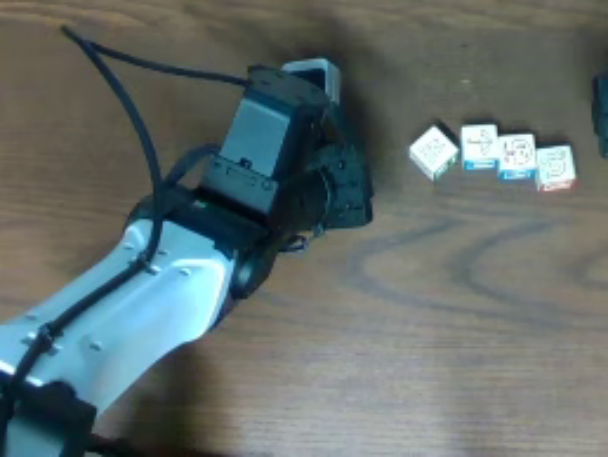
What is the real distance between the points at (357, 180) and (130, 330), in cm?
28.9
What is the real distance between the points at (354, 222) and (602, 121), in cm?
19.9
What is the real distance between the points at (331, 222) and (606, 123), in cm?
22.0
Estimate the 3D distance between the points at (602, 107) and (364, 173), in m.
0.183
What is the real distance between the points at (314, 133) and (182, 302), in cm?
16.4
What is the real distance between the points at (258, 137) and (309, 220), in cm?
11.3
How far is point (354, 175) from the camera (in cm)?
80.0
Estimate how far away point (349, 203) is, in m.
0.805
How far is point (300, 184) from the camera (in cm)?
76.1
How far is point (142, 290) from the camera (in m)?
0.561
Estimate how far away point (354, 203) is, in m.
0.803
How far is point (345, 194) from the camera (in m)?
0.805
